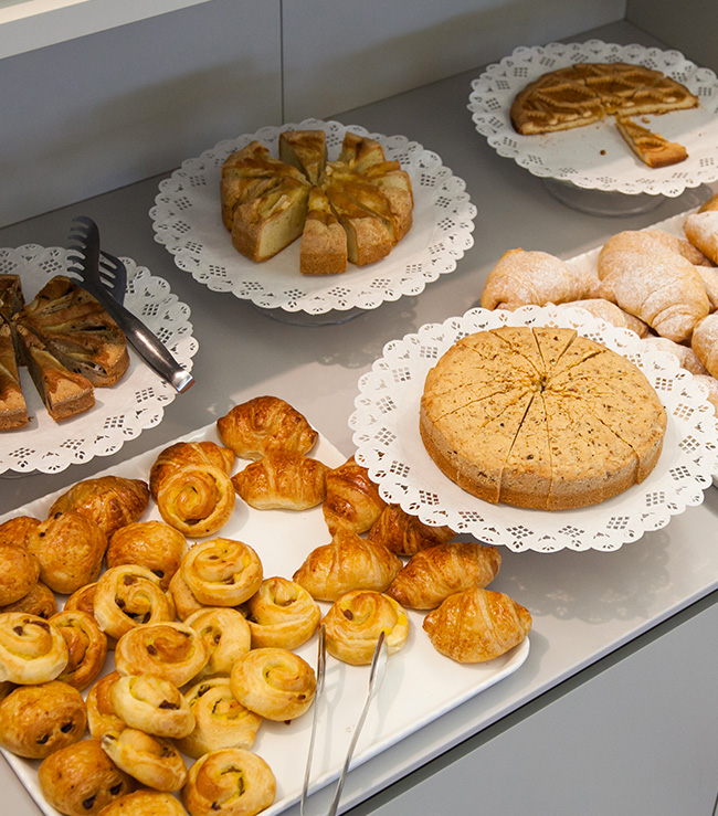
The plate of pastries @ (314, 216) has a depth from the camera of 1.66m.
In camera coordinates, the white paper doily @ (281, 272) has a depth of 1.66m.
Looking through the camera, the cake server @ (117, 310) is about 1.54m away.
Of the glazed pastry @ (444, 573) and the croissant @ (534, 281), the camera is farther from the croissant.
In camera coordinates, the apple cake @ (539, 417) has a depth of 1.45m.
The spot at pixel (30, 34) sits 1.31m from the camera.
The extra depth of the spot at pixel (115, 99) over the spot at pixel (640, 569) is 0.26m.
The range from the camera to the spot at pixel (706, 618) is 1.49m.
